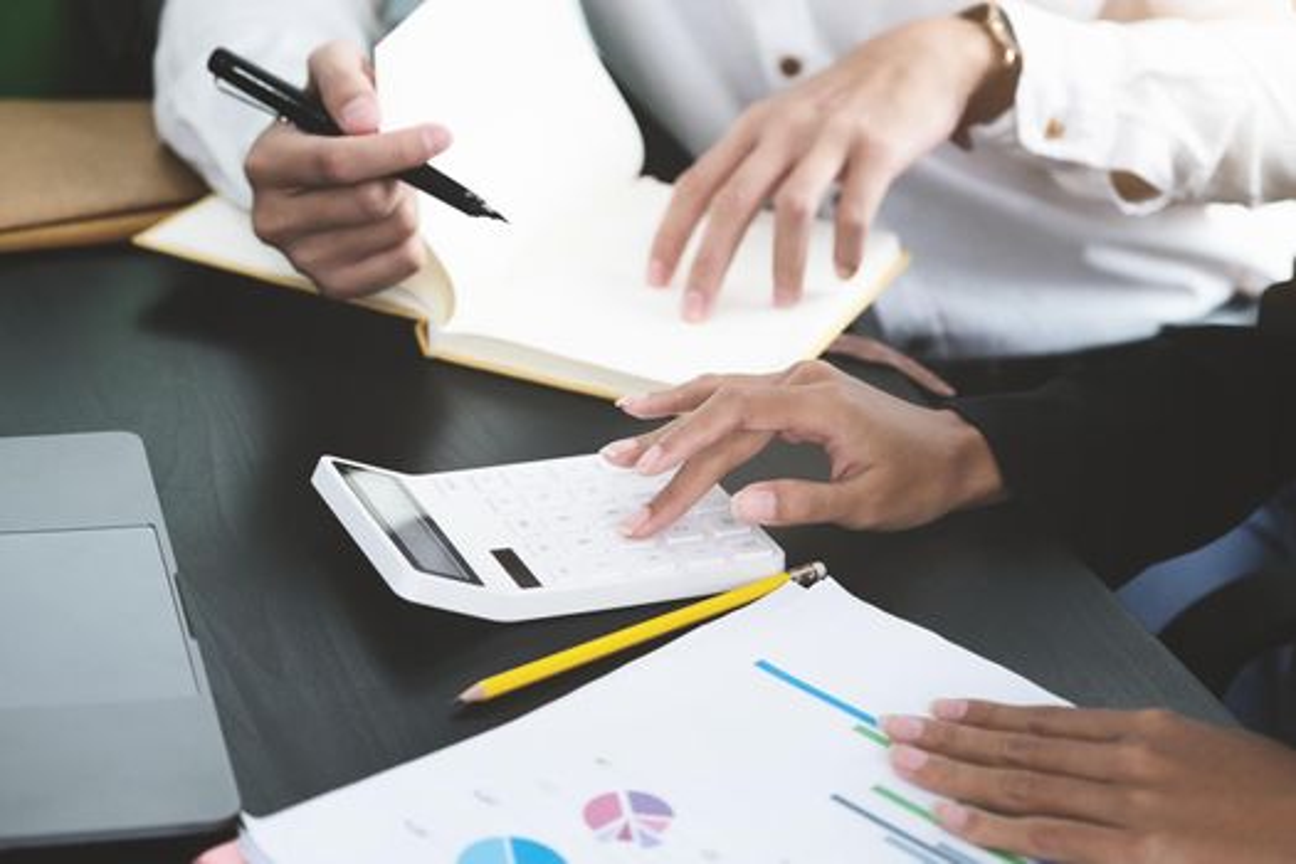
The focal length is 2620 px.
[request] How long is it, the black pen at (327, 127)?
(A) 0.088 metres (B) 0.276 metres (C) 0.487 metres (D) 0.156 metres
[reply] D
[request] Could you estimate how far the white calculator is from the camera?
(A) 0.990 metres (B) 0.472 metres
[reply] A
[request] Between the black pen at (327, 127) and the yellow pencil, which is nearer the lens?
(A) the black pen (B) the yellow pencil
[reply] B
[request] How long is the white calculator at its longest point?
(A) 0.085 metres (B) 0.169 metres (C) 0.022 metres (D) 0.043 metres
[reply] B
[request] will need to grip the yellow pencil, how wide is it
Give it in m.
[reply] 0.007 metres
